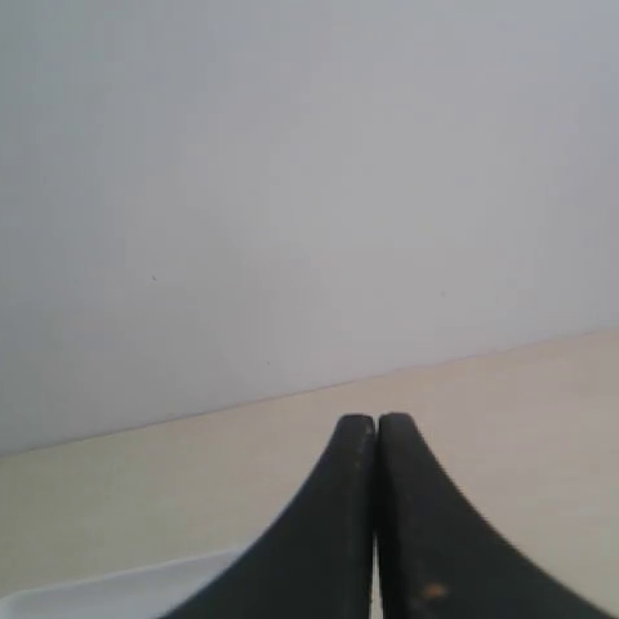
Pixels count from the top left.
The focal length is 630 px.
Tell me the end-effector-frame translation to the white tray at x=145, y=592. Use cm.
15.9 cm to the left / 28.9 cm down / 25.2 cm forward
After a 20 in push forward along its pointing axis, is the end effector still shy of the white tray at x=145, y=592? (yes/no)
No
